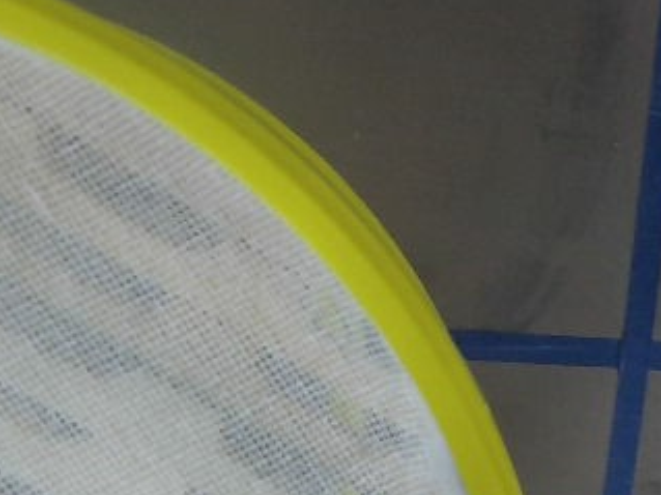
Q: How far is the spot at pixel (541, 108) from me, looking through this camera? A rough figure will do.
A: Its depth is about 11 in.
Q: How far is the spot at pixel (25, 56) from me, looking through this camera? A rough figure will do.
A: Its depth is about 6 in.
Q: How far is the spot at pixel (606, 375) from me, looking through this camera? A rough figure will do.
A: Its depth is about 12 in.
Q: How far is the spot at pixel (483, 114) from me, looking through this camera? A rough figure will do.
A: Its depth is about 11 in.
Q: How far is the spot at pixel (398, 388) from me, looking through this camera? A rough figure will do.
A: Its depth is about 6 in.
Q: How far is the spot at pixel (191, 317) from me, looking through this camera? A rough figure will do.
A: Its depth is about 7 in.
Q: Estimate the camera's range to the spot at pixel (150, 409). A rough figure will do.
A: Estimated at 7 in.
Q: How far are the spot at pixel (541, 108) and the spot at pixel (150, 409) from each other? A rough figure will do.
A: Close to 7 in.
